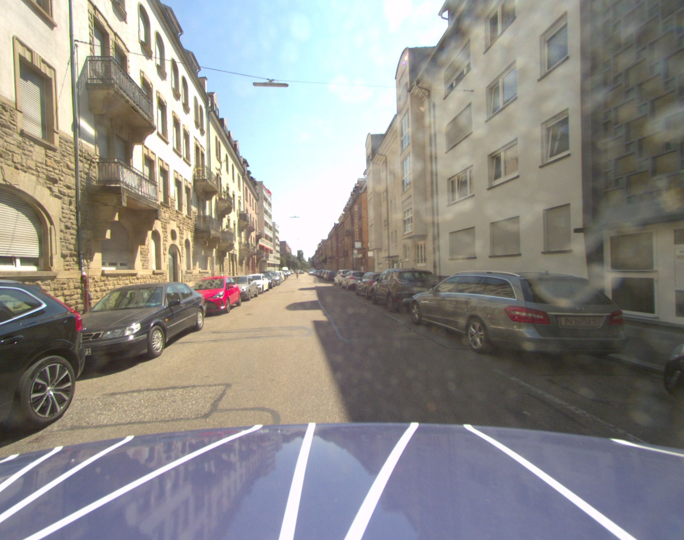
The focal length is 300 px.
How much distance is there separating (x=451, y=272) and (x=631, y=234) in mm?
8594

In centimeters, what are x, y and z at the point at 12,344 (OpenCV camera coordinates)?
(-336, 76, 275)

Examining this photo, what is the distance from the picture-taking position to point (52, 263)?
309 inches

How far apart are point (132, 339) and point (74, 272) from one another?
6156 mm

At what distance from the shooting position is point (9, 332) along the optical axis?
9.10ft

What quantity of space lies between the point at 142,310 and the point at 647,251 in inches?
506

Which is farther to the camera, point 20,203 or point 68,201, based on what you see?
point 68,201

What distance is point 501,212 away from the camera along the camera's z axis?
12465 mm

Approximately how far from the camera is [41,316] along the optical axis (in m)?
3.22

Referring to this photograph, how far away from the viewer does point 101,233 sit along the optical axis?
31.3ft

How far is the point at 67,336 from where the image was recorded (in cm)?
340

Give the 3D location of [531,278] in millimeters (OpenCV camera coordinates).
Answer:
(6387, 290, 11129)

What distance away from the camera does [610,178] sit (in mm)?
8577

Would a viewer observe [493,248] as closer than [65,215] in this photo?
No

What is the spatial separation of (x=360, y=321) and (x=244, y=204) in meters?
35.5

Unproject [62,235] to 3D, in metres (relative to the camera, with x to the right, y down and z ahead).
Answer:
(-8.37, -1.03, 8.23)

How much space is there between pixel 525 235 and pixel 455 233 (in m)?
4.73

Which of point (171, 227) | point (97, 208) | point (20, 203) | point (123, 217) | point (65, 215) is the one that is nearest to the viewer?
point (20, 203)

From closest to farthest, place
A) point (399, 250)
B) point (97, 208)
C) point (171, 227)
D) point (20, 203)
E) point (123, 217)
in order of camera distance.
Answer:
1. point (20, 203)
2. point (97, 208)
3. point (123, 217)
4. point (171, 227)
5. point (399, 250)

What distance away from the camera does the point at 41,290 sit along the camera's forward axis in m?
7.39

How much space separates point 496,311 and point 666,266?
4931 mm

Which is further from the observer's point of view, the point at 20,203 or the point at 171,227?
the point at 171,227

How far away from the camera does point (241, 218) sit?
119 ft
